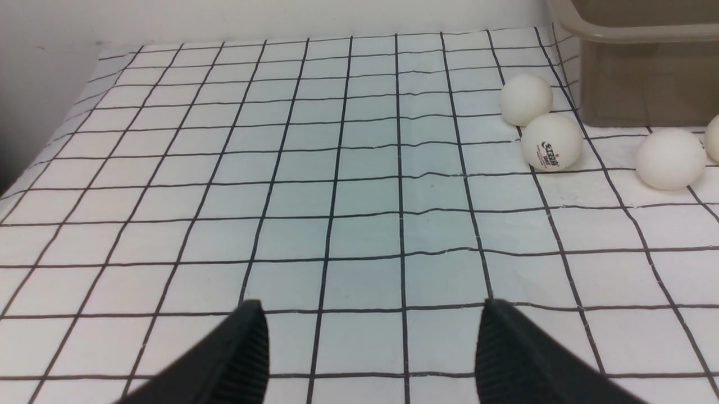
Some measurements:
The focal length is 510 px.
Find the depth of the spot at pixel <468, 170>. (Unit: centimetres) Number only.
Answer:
34.9
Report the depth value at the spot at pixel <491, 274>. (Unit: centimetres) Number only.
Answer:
28.2
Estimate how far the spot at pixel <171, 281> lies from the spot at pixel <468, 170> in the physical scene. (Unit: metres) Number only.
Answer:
0.203
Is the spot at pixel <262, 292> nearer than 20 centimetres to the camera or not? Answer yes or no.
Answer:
No
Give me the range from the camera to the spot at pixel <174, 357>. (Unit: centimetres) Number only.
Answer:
25.7
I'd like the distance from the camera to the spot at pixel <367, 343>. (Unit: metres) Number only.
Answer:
0.255
